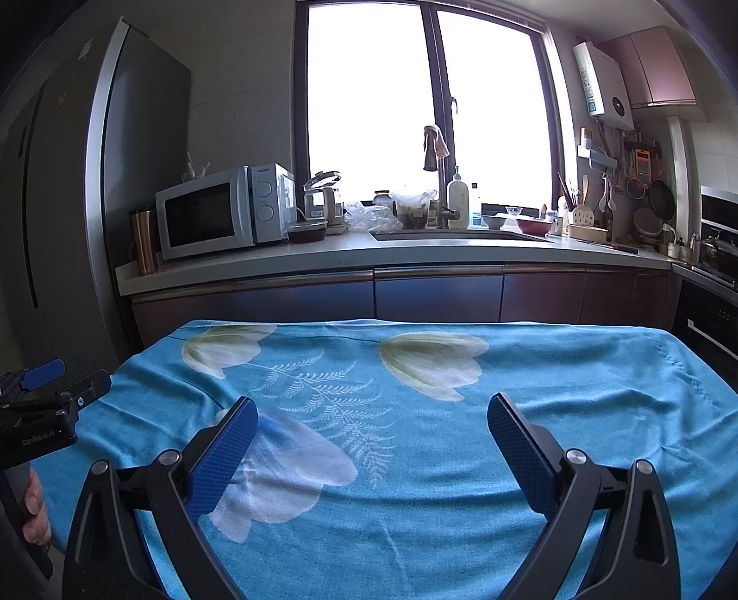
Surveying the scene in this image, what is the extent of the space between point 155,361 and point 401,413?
0.37 metres

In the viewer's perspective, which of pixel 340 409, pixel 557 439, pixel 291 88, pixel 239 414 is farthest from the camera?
pixel 291 88

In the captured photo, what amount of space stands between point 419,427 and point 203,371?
267 mm

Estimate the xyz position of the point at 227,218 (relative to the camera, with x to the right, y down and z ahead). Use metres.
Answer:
(-0.423, -0.249, 0.754)

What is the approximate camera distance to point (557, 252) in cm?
67.7

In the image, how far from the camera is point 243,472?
17.7cm

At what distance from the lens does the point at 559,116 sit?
3.737ft

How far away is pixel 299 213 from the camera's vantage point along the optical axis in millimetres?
1132

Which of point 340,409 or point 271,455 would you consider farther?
point 340,409

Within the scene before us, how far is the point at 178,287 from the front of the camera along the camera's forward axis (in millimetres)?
631

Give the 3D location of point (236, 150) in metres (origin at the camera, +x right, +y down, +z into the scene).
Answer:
(-0.577, -0.665, 1.031)

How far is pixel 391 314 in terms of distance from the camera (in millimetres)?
692

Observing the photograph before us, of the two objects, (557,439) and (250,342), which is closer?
(557,439)

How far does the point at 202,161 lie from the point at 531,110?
1703mm

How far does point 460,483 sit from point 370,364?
0.18 m

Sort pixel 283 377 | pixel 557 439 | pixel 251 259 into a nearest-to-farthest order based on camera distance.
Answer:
pixel 557 439
pixel 283 377
pixel 251 259

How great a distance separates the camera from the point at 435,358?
1.068ft

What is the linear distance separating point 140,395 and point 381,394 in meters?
0.30

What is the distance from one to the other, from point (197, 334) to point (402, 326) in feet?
1.13

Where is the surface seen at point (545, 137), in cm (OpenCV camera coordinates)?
(100.4, -96.2, 121.2)

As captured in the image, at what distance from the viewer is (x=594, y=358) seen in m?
0.28

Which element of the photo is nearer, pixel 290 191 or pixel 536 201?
pixel 290 191

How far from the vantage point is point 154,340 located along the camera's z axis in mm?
664
